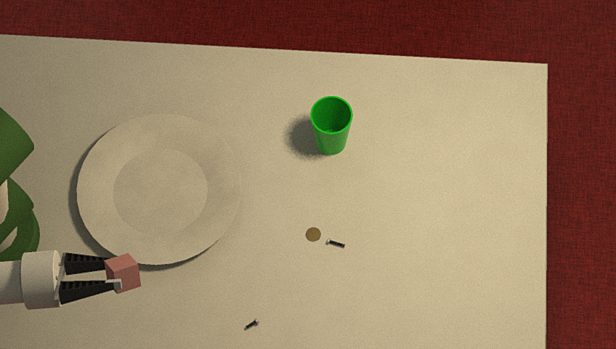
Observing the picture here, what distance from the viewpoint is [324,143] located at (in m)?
2.386

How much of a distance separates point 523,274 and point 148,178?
60.4cm

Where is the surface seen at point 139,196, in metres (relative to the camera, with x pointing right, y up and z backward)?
(-0.265, -0.035, -2.401)

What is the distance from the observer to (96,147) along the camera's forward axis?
2421 millimetres

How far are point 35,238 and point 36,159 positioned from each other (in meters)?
0.151

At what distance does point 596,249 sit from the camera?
3.190 meters

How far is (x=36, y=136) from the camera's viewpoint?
8.042ft

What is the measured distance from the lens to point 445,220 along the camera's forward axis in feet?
7.810

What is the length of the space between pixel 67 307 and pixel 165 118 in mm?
341

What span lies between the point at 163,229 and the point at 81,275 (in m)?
0.144

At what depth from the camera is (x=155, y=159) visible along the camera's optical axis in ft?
7.961

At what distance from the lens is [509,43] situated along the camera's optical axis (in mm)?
3394

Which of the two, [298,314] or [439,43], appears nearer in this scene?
[298,314]

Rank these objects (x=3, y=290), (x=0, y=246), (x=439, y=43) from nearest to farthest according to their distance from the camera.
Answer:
(x=3, y=290)
(x=0, y=246)
(x=439, y=43)

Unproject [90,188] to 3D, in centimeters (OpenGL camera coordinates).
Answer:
(-34.1, -2.2, -239.6)

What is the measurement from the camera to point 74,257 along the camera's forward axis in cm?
200.2

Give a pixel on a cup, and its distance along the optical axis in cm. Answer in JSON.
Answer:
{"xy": [331, 123], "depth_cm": 242.9}

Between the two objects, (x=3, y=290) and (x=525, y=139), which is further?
(x=525, y=139)

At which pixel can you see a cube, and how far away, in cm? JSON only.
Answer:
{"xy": [123, 272], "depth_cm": 194.7}
